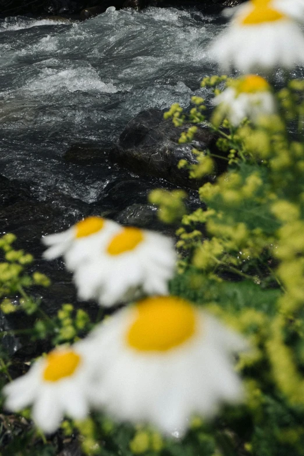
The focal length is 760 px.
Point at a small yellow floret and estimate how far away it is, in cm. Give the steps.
Pixel: (161, 324)
Edges: (126, 339), (194, 310)
Size in pixels = √((194 - 126)² + (339 - 310)²) = 74 px
Physical size ≈ 1.8 cm
Depth = focal length × physical size / size in pixels = 760 × 1.8 / 74 = 18.5 cm
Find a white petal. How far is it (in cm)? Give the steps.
Pixel: (47, 410)
Edges: (46, 387), (48, 433)
Size in pixels = √((48 - 46)² + (433 - 387)²) = 46 px
Physical size ≈ 1.3 cm
Depth = focal length × physical size / size in pixels = 760 × 1.3 / 46 = 21.5 cm
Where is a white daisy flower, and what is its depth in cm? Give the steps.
Pixel: (165, 364)
Edges: (98, 365), (232, 362)
Size in pixels = √((232 - 98)² + (365 - 362)²) = 134 px
Physical size ≈ 3.2 cm
Depth = focal length × physical size / size in pixels = 760 × 3.2 / 134 = 18.1 cm
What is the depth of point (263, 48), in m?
0.230
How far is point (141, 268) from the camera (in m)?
0.208
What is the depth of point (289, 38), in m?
0.230
